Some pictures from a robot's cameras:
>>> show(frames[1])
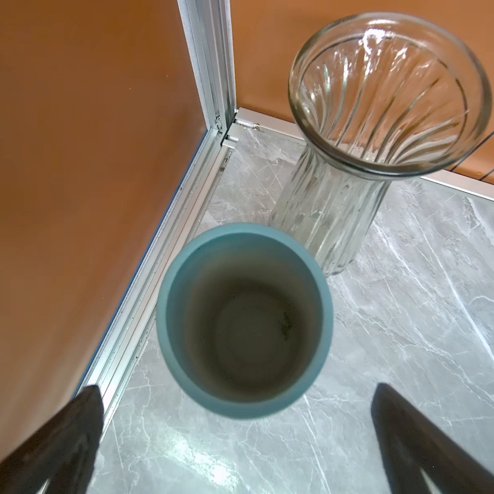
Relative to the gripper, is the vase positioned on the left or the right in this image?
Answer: right
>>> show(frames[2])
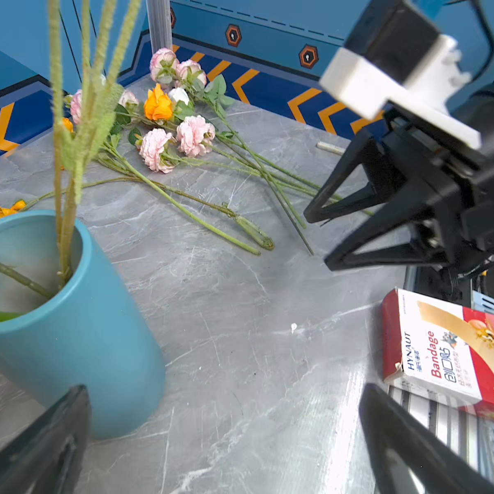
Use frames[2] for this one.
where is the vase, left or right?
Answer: left
